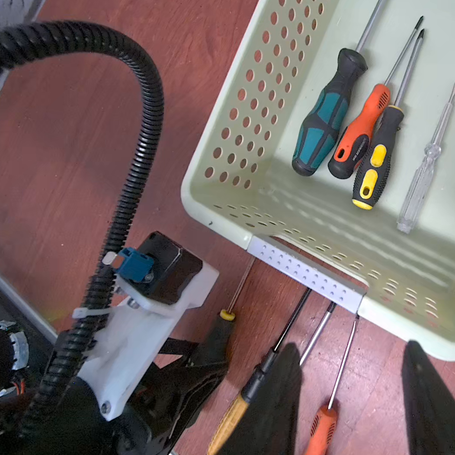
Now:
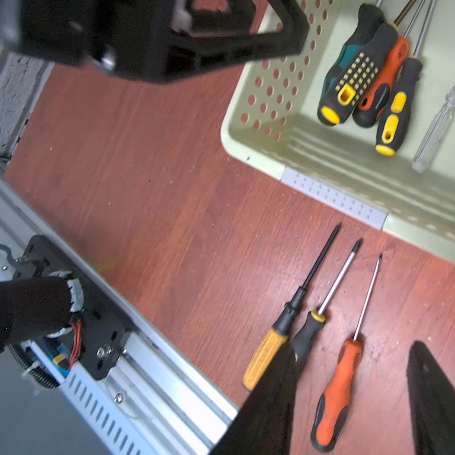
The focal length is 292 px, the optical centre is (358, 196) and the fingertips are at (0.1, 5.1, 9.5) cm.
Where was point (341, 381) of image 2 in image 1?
out of view
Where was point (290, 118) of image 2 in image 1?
[263, 163]
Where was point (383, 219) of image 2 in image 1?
[359, 301]
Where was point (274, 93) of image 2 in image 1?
[244, 141]
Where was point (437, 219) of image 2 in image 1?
[418, 279]
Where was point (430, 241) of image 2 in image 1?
[409, 329]
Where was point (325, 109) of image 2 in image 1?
[300, 159]
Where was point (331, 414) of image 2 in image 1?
out of view
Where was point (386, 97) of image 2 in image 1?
[365, 148]
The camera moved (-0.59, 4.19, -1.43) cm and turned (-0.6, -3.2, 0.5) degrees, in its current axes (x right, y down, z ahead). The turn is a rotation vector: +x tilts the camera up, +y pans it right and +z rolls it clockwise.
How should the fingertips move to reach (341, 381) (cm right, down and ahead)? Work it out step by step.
In image 1: out of view, so can't triangulate
Estimated depth ~ 24.8 cm
Right of the camera ~ -1.5 cm
Down from the camera ~ 14.7 cm
From the fingertips = (right, down, depth) - fingertips = (-1.5, 14.7, 24.8) - (0.1, 5.1, 9.5) = (-1.6, 9.6, 15.3) cm
If I closed now, would that point be between the fingertips? no
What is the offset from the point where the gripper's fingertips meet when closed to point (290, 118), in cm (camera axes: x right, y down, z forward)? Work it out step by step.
In image 1: (263, 163)
Lens distortion: small, but non-square pixels can throw off triangulation
Estimated depth ~ 29.1 cm
Right of the camera ~ -6.8 cm
Down from the camera ~ -7.2 cm
From the fingertips = (right, down, depth) - fingertips = (-6.8, -7.2, 29.1) - (0.1, 5.1, 9.5) = (-6.9, -12.3, 19.6) cm
If I closed now, would that point be between the fingertips? no
